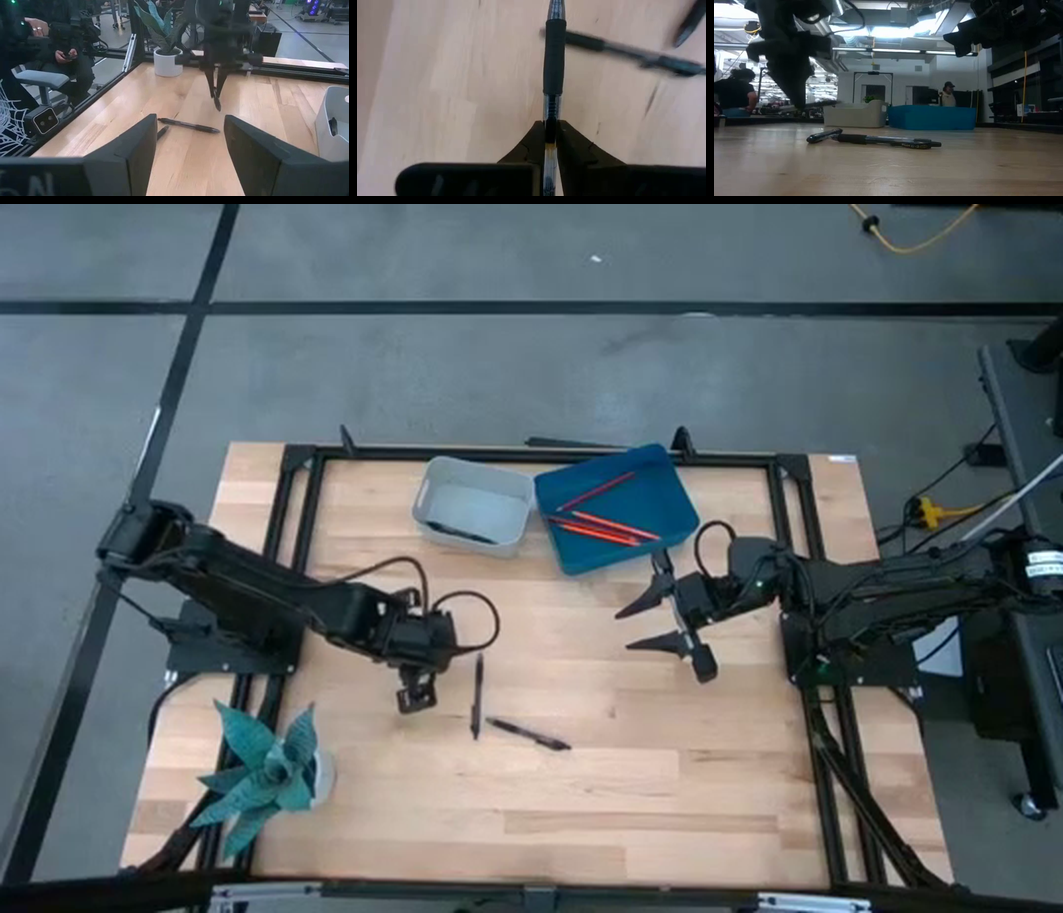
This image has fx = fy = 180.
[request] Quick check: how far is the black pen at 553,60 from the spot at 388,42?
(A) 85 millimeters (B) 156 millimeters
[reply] B
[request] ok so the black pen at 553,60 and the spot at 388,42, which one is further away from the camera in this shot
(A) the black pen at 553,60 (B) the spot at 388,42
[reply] B
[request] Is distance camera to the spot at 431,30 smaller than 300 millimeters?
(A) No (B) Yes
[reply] B
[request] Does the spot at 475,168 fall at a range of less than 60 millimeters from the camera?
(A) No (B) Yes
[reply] B
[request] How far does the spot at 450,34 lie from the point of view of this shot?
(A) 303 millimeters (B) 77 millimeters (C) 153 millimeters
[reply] C
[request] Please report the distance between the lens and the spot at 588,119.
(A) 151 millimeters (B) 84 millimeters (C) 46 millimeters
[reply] A
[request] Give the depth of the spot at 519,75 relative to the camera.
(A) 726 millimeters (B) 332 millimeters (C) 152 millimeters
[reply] C
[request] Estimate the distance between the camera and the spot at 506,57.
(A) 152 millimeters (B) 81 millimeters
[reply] A
